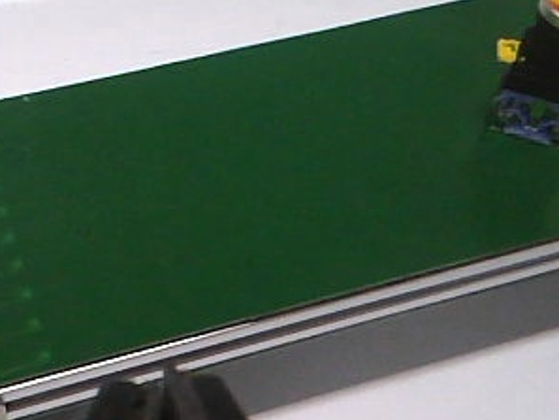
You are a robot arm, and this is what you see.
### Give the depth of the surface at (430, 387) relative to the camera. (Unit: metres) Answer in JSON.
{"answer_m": 0.410}

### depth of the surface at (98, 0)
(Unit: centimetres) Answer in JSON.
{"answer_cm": 57.2}

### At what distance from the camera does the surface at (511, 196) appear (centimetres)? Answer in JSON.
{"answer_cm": 39.6}

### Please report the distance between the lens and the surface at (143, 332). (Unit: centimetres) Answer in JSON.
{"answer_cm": 33.5}

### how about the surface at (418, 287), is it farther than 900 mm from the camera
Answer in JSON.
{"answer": false}

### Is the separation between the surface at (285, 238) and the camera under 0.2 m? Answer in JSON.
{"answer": false}

